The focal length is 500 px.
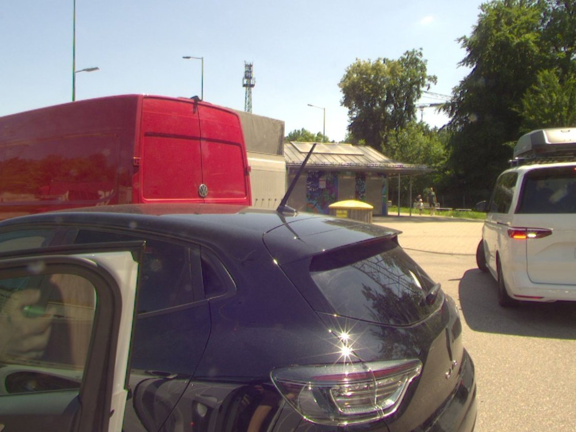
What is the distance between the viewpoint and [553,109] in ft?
102

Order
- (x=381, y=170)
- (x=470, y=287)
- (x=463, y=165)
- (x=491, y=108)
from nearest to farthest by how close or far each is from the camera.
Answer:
(x=470, y=287), (x=381, y=170), (x=491, y=108), (x=463, y=165)

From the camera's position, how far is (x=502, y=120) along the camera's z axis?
51.9m

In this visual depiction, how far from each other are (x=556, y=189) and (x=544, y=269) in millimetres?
906

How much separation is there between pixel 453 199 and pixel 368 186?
3195 cm

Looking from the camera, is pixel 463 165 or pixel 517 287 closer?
pixel 517 287

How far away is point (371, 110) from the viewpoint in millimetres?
64450

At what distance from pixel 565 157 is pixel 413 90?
59.2 meters

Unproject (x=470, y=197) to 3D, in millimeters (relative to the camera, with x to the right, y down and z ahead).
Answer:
(20316, -1994, 55479)

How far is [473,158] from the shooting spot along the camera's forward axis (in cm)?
5123

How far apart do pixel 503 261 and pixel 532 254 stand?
0.53 metres

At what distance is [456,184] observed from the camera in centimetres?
5672

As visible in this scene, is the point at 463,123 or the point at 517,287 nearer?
the point at 517,287

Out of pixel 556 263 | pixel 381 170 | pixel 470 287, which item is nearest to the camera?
pixel 556 263

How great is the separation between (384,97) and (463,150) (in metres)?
20.0

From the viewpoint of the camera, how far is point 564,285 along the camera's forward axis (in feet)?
18.9

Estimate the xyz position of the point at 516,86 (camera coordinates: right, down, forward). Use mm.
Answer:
(23086, -12640, 49777)

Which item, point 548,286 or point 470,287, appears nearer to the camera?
point 548,286

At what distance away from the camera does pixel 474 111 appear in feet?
178

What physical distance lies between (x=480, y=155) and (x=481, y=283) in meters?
46.2

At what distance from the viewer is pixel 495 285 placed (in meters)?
8.40

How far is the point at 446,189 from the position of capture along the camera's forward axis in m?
60.5

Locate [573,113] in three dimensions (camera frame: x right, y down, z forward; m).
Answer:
(17.24, -5.95, 29.96)
